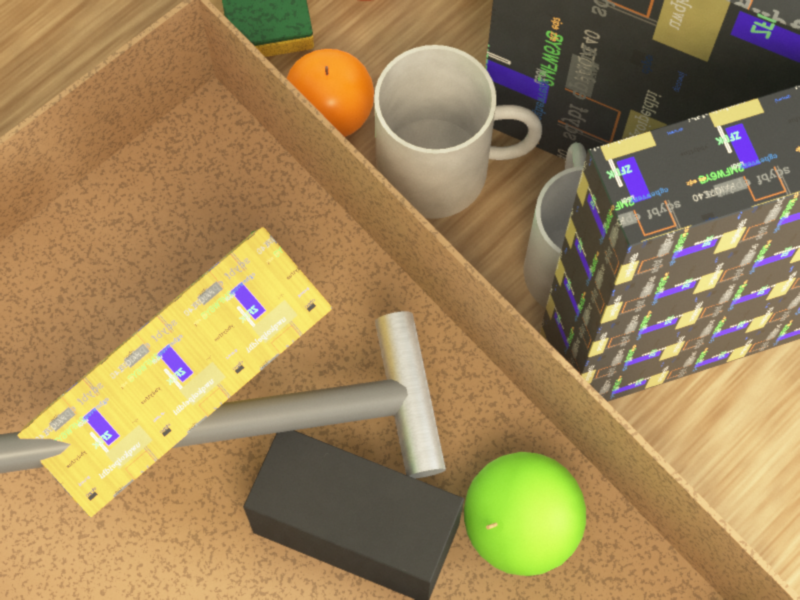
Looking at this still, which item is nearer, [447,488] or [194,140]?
[447,488]

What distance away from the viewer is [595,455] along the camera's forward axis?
1088 millimetres

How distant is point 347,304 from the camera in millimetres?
1151

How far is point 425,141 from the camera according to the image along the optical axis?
3.929 ft

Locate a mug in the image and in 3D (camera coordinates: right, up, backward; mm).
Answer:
(441, 117), at (32, 142, -1200)

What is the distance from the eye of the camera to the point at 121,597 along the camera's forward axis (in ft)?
3.520

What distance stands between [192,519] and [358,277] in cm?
21.7

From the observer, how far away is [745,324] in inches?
41.52

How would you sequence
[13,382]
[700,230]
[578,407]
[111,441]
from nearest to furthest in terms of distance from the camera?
1. [700,230]
2. [111,441]
3. [578,407]
4. [13,382]

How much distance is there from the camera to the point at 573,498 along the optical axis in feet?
3.373

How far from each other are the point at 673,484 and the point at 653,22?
295 millimetres

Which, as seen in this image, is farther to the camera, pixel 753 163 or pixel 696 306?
pixel 696 306

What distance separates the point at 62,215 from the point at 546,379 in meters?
0.394

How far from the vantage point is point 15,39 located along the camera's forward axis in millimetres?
1232

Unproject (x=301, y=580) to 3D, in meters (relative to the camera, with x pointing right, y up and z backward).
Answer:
(-0.069, -0.196, -1.078)

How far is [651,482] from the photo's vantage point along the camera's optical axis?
102.7 centimetres

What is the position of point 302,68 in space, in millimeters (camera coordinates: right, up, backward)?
(-73, 173, -1158)

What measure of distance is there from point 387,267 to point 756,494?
12.43 inches
